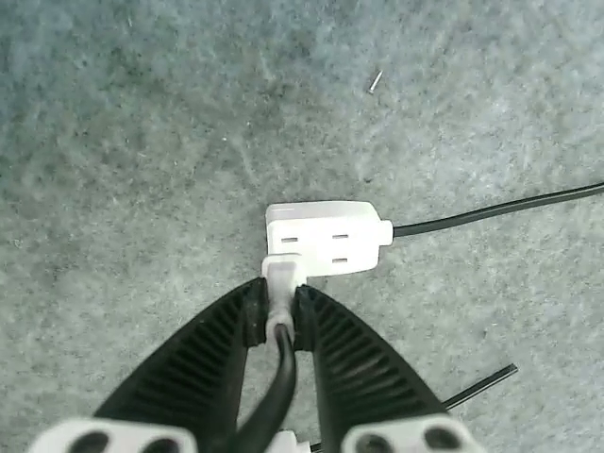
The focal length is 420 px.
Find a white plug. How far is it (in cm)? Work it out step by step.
Pixel: (336, 236)
Endpoints: (268, 241), (391, 234)
Span in the image = sqrt((391 - 268)^2 + (241 - 234)^2) = 123 px
Actual span ≈ 5.8 cm
Depth = focal length * actual span / span in the image = 420 * 5.8 / 123 = 19.8 cm
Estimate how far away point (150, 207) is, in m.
0.186
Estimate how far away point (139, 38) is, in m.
0.158
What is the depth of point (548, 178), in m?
0.207
